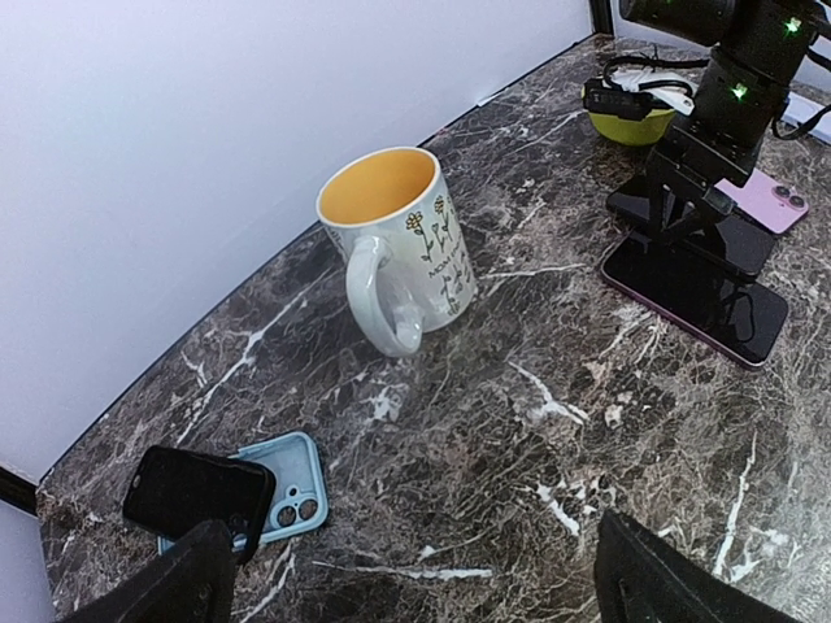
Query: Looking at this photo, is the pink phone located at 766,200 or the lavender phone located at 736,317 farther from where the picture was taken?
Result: Out of the pink phone located at 766,200 and the lavender phone located at 736,317, the one further from the camera is the pink phone.
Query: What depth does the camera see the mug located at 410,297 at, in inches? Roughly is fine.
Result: The estimated depth of the mug located at 410,297 from the camera is 12 inches.
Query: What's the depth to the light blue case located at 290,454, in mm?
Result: In camera coordinates, the light blue case located at 290,454 has a depth of 311 millimeters.
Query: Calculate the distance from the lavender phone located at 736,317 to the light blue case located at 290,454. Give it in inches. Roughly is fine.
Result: The Euclidean distance from the lavender phone located at 736,317 to the light blue case located at 290,454 measures 13 inches.
